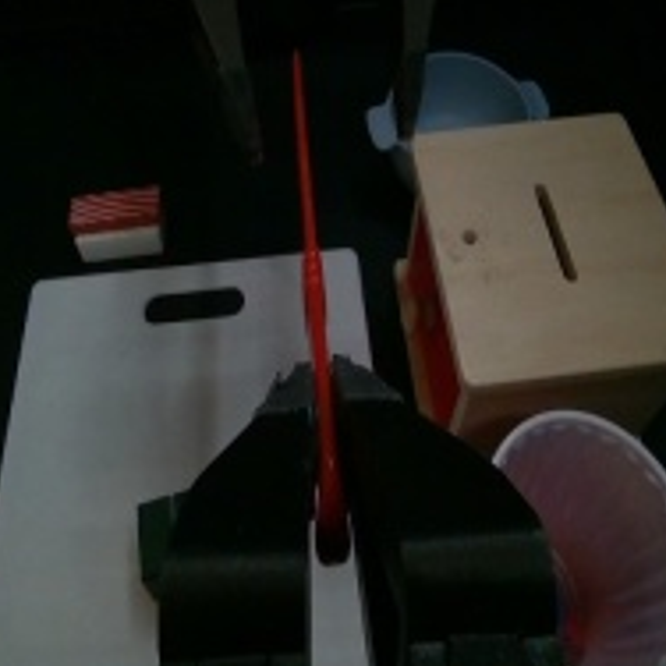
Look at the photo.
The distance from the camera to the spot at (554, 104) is 550 mm.
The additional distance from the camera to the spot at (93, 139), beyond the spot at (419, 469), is 417 mm.
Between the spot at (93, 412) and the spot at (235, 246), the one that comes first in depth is the spot at (93, 412).
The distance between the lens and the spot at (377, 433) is 99 mm.
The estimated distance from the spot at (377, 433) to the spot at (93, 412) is 344 mm.
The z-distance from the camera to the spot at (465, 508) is 79 mm.
